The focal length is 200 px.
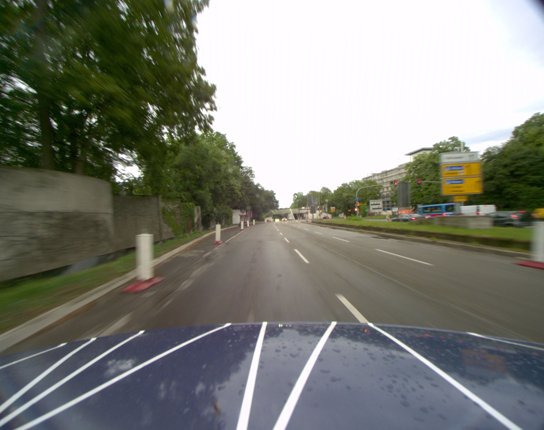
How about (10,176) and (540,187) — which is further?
(540,187)

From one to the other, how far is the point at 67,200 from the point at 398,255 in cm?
1322

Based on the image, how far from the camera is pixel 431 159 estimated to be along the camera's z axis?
5030cm

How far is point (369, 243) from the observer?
41.0 ft

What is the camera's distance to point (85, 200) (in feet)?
26.3

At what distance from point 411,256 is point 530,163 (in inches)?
1262

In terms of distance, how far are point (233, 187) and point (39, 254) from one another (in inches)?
1343

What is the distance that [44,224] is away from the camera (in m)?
6.83

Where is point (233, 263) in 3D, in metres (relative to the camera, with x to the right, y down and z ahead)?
(-1.47, 1.83, 7.66)

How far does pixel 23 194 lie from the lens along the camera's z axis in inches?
255

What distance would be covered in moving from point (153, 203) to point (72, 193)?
760 cm

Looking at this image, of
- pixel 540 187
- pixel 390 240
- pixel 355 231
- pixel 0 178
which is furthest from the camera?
pixel 540 187

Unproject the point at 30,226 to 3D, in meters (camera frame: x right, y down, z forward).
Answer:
(-8.10, 0.37, 6.57)

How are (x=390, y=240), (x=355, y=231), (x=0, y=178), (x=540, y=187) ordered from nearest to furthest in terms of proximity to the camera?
(x=0, y=178) < (x=390, y=240) < (x=355, y=231) < (x=540, y=187)

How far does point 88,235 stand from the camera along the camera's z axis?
26.5 feet

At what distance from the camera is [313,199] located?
46724mm

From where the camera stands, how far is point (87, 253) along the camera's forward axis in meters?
7.97

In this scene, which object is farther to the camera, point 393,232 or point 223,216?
point 223,216

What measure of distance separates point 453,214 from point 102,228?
1210 inches

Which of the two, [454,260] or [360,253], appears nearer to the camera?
[454,260]

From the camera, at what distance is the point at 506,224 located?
47.6 ft

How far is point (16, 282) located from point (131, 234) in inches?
316

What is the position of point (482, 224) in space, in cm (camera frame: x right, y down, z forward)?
(1119, 50, 1129)
